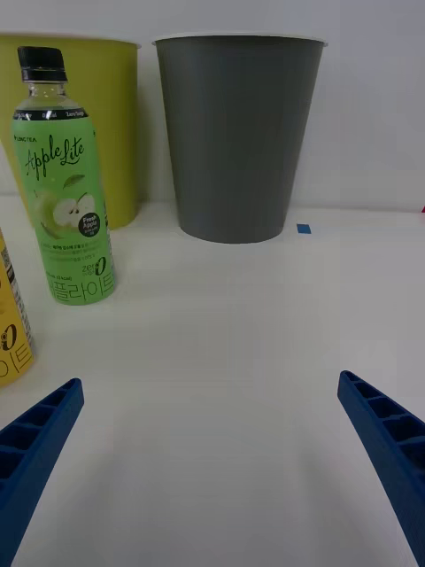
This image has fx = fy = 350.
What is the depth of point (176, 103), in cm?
39.9
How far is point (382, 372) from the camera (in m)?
0.264
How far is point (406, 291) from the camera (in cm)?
36.9
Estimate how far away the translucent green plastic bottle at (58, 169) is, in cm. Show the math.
Real size ≈ 20.5 cm
Edge pixels: (41, 47), (78, 304)
Size in the image = √((78 - 41)² + (304 - 47)²) = 260 px
Depth = focal length × real size / size in the image = 350 × 20.5 / 260 = 27.6 cm
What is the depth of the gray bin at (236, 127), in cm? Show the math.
Real size ≈ 23.0 cm
Edge pixels: (239, 34), (239, 243)
Size in the image = 243 - 34 = 209 px
Depth = focal length × real size / size in the image = 350 × 23.0 / 209 = 38.5 cm
